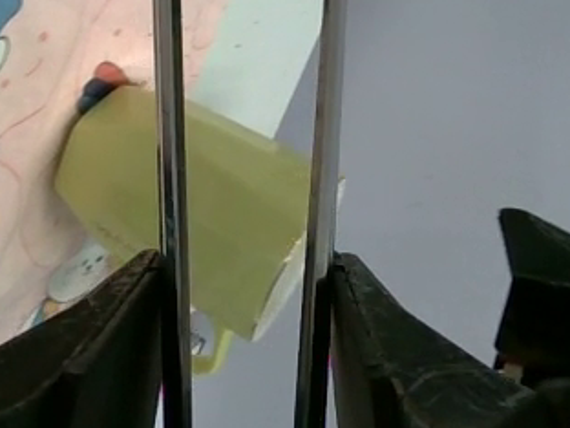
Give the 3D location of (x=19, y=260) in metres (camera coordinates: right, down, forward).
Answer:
(-0.119, 0.021, 0.321)

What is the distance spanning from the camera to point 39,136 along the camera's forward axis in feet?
0.932

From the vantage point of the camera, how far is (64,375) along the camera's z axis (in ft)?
0.272

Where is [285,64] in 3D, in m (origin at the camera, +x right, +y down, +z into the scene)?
(0.001, -0.120, 0.573)

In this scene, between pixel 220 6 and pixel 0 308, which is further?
pixel 220 6

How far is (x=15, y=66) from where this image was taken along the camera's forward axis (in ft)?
0.810

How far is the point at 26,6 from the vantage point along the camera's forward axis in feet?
0.771

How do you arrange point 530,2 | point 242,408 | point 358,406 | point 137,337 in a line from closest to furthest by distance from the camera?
point 358,406 < point 137,337 < point 530,2 < point 242,408

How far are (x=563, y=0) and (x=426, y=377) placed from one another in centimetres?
61.7

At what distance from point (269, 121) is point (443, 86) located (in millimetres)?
173

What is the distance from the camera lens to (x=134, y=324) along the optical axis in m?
0.112

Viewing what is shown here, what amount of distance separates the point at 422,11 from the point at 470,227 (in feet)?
0.688

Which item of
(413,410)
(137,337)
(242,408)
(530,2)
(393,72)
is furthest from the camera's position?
(242,408)

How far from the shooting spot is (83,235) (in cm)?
37.2

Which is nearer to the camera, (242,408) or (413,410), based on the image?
(413,410)

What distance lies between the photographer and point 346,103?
2.292ft

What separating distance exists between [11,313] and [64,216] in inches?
2.10

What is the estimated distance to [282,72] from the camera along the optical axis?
57.7 cm

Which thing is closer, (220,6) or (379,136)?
(220,6)

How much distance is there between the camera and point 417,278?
72.7cm

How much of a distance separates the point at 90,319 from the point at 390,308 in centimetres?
4.4

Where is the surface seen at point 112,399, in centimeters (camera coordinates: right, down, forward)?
(-2.4, 2.5, 9.9)

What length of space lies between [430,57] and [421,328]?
0.598 metres
